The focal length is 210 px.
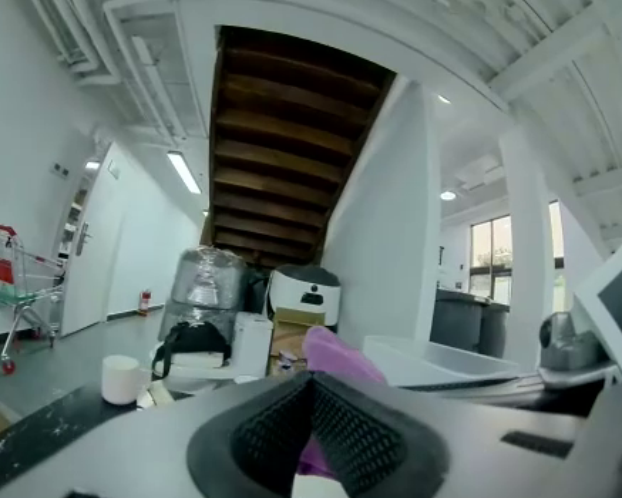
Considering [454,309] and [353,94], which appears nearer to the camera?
[454,309]

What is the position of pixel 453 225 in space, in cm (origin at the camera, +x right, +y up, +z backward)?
(479.0, 86.5, -648.2)

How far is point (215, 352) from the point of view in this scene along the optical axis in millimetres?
1066

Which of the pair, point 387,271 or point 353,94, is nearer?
point 387,271

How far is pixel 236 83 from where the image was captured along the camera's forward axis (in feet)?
4.486

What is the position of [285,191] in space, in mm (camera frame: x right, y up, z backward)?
(-245, 557, -2035)

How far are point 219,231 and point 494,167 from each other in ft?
22.836

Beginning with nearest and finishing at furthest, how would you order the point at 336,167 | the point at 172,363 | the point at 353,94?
the point at 172,363 < the point at 353,94 < the point at 336,167

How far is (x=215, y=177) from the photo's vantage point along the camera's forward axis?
1.887 metres

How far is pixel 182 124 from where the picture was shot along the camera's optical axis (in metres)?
1.925

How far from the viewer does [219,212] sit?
228.9 centimetres

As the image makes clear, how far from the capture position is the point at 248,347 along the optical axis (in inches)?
41.58

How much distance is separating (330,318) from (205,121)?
2.193 metres

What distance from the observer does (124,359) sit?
0.376 meters

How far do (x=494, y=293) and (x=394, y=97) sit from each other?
22.387 ft

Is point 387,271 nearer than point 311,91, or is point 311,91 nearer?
point 387,271

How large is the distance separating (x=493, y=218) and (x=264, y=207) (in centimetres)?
731.4

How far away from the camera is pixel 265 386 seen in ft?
0.291

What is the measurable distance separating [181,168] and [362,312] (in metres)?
2.886

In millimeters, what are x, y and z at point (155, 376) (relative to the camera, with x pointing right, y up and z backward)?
(-803, -638, -847)

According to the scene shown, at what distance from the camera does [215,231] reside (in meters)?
2.405

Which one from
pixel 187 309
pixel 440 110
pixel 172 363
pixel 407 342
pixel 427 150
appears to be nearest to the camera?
pixel 407 342

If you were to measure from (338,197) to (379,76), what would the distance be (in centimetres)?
110.2
